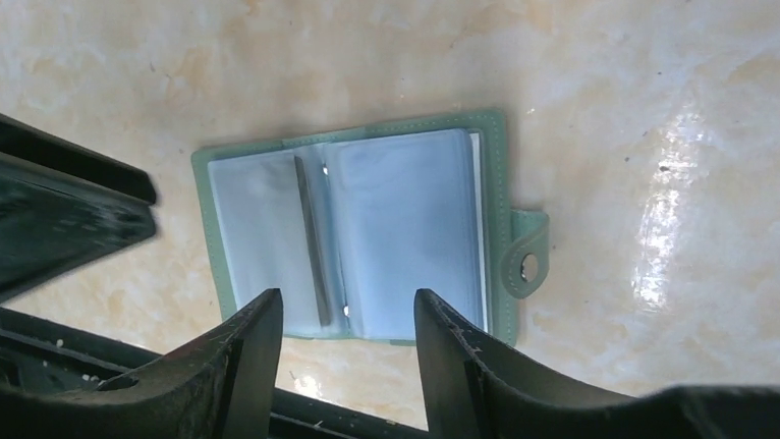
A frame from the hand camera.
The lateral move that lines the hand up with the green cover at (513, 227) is 68 millimetres right.
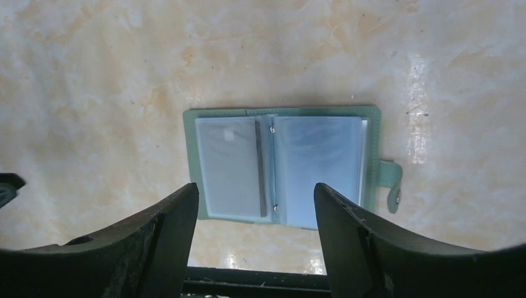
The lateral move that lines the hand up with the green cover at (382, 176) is 97 millimetres right.
